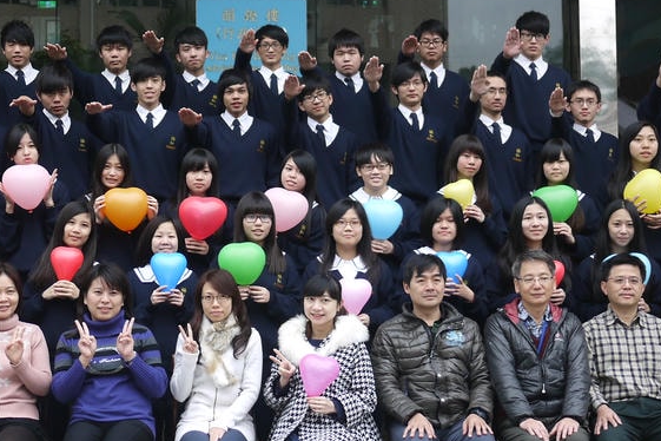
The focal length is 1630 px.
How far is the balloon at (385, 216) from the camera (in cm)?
837.5
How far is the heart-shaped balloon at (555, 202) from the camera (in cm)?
822.0
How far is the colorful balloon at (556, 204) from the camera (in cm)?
822.0
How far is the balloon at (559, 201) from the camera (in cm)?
822.0
